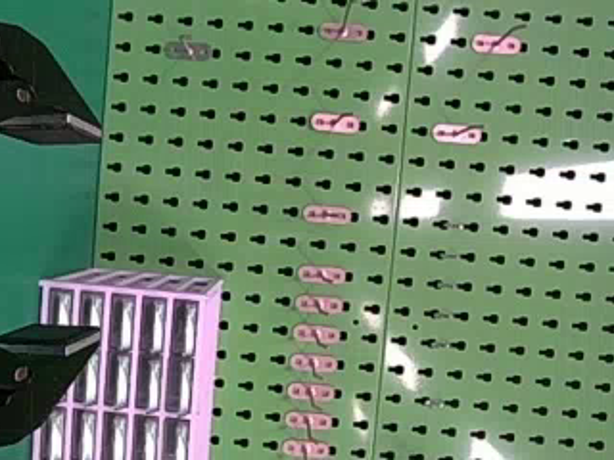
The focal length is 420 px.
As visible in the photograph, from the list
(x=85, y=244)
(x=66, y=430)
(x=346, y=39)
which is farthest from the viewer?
(x=346, y=39)

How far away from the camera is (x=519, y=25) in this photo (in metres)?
0.647

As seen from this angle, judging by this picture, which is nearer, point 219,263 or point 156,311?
point 156,311

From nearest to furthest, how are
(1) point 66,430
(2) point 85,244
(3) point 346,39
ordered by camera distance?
(1) point 66,430, (2) point 85,244, (3) point 346,39

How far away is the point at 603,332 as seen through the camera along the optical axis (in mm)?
720

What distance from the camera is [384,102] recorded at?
0.686m

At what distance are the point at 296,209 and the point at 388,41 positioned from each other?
0.313m

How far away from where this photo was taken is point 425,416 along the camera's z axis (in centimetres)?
70.9

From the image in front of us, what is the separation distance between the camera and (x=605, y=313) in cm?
72.1

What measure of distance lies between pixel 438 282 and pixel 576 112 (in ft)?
1.210

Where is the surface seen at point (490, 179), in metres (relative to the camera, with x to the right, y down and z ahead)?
(0.298, -0.083, 0.701)

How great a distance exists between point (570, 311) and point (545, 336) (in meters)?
0.058

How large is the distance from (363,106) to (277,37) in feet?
0.591

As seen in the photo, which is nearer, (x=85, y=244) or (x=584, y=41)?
(x=85, y=244)

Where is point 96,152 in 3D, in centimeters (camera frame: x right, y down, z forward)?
(-34.2, -12.7, 64.8)

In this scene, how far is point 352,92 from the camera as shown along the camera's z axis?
2.240 feet

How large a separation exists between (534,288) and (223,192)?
53.8 cm

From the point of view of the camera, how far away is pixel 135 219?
66.8 cm

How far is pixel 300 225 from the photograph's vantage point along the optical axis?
685 mm

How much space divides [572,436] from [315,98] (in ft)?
2.329

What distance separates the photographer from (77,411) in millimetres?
529

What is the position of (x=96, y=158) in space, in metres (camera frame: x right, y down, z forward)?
(-0.343, -0.117, 0.649)

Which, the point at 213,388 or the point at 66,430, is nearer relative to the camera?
the point at 66,430
